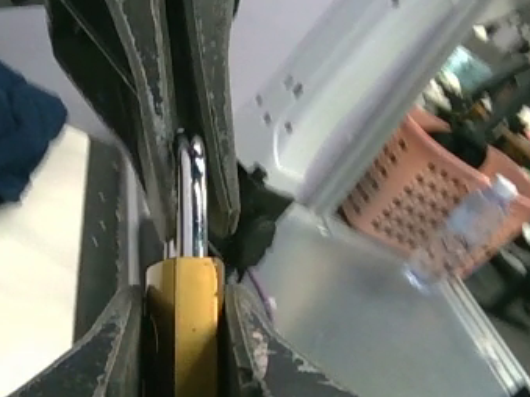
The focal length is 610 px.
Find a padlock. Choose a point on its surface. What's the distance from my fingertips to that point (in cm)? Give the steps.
Where the fingertips would meet: at (184, 293), depth ≈ 14.9 cm
Padlock: at (182, 383), depth ≈ 11.8 cm
Forward = object depth - fingertip depth = 11.8 - 14.9 = -3.1 cm
Right of the fingertips ≈ 0.0 cm
Down from the fingertips ≈ 1.4 cm
Straight-line distance = √(forward² + right² + down²) = √((-3.1)² + 0.0² + 1.4²) = 3.4 cm
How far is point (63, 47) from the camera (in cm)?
17.7
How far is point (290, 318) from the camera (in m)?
0.618
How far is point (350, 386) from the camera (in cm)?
57.6
